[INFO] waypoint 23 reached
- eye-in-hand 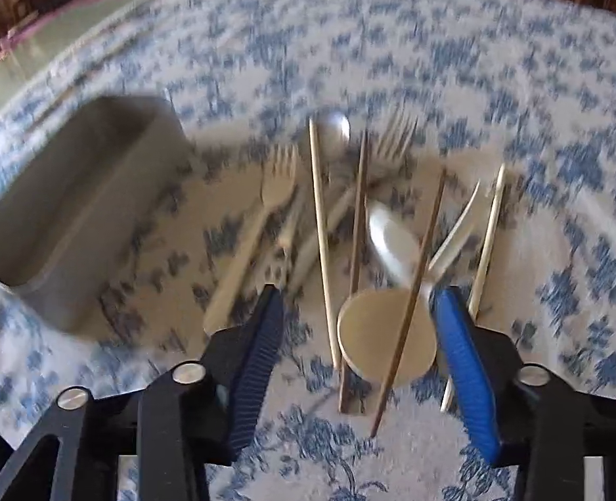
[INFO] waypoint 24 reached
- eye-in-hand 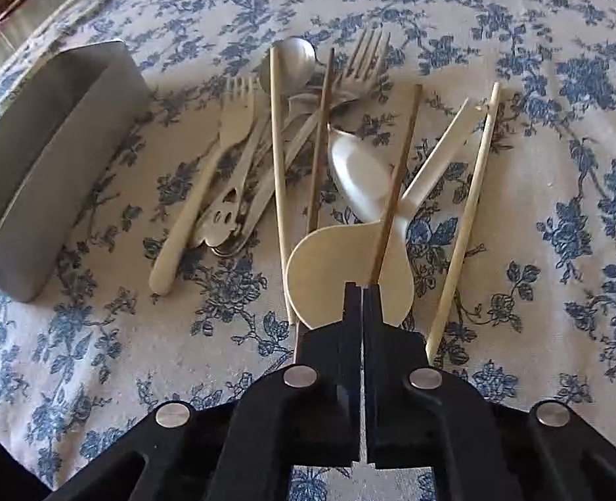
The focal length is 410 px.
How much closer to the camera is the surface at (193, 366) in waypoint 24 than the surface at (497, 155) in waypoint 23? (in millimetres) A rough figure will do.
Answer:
111 mm
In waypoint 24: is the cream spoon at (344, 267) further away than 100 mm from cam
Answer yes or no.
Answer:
Yes
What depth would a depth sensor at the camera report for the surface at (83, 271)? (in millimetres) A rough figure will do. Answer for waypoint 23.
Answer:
248 mm
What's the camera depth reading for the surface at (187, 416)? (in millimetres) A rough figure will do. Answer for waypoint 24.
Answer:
71 mm
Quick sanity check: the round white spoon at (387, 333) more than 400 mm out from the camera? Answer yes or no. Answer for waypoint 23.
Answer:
No
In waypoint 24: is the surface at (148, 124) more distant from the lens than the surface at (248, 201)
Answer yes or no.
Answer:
Yes
